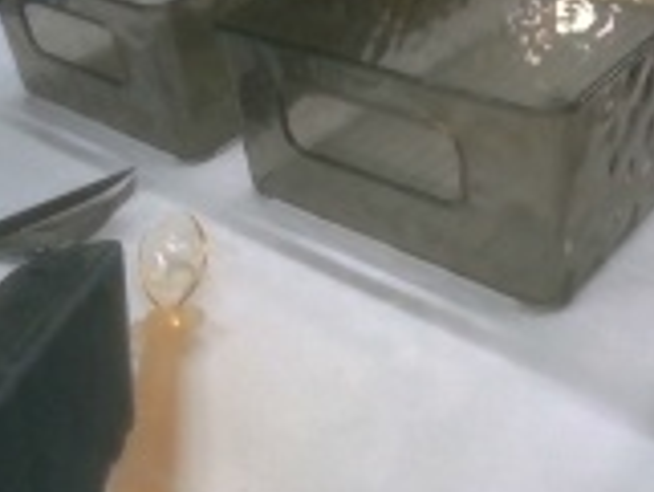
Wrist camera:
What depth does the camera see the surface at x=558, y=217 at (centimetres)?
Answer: 27.1 centimetres
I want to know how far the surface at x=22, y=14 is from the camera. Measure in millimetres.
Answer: 441 millimetres
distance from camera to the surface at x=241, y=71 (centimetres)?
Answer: 33.8 centimetres
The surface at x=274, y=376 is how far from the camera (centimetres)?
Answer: 28.8 centimetres
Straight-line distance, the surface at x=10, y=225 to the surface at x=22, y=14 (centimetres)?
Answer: 13.0 centimetres
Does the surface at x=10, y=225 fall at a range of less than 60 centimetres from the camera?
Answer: Yes
